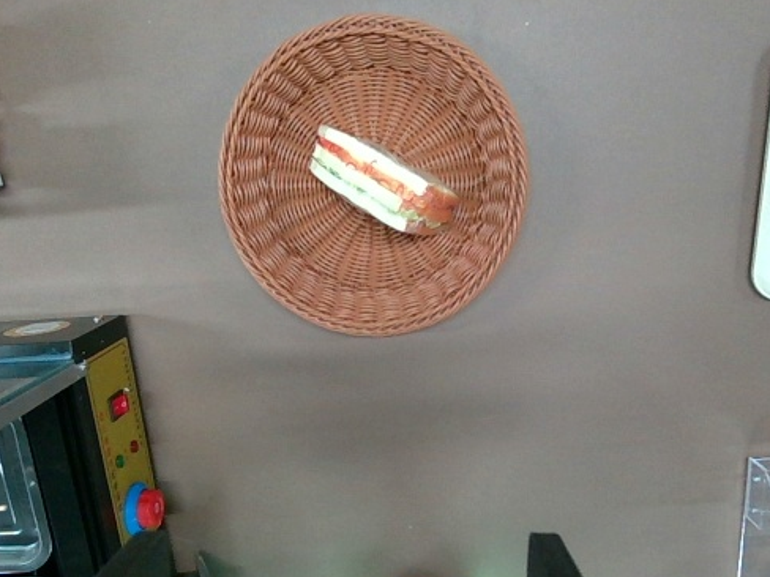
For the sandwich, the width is 52 millimeters.
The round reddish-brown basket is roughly 291 millimeters across.
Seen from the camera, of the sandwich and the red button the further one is the red button.
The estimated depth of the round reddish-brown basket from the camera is 628 millimeters.
